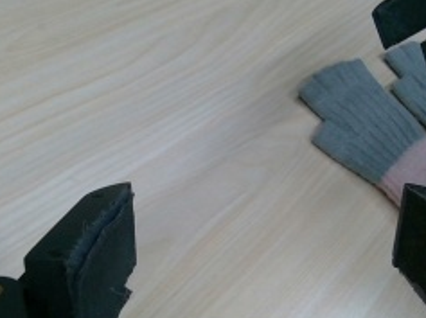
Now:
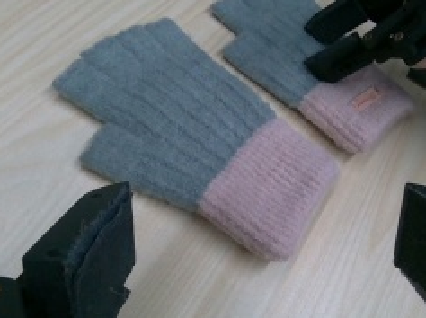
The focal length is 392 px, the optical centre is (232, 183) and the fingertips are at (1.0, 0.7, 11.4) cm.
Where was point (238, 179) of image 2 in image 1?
[404, 169]
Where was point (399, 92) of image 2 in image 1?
out of view
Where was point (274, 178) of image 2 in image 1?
[425, 174]
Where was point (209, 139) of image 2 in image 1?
[386, 142]
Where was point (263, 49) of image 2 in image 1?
[417, 89]
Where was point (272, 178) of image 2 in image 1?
[424, 174]
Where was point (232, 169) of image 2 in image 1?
[401, 163]
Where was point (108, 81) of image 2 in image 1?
[328, 95]
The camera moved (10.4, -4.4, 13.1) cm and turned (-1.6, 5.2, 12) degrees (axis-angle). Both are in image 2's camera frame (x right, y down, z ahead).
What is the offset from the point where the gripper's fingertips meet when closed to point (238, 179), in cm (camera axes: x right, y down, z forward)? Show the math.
Match in image 1: (404, 169)
Lens distortion: small
With the camera's turn undone = (404, 169) rotated by (1.6, -5.2, -12) degrees = (356, 128)
Disparity in x = 356 − 238 = 118 px
Pixels from centre = 356 − 232 = 124 px
Depth = (focal length × move right − pixels from centre × move ahead) / disparity = (392 × 10.4 − 124 × 13.1) / 118 = (4076.8 − 1624.4) / 118 = 2452.4 / 118 = 20.8 cm
Right of the camera = (x − centre x) × depth / focal length = (238 − 232) × 20.8 / 392 = 0.3 cm
Down from the camera = (y − centre y) × depth / focal length = (179 − 183) × 20.8 / 392 = -0.2 cm
From the fingertips = (right, down, depth) − fingertips = (0.3, -0.2, 20.8) − (1.0, 0.7, 11.4) = (-0.7, -0.9, 9.4) cm
Would closing now pinch that exact spot? no
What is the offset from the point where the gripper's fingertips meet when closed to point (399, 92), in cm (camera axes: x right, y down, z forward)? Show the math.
Match in image 1: out of view, so can't triangulate
Depth by eye ≈ 28.2 cm
Right of the camera ≈ 12.2 cm
Down from the camera ≈ -6.6 cm
From the fingertips = (right, down, depth) − fingertips = (12.2, -6.6, 28.2) − (1.0, 0.7, 11.4) = (11.2, -7.3, 16.8) cm
Would closing now pinch that exact spot? no
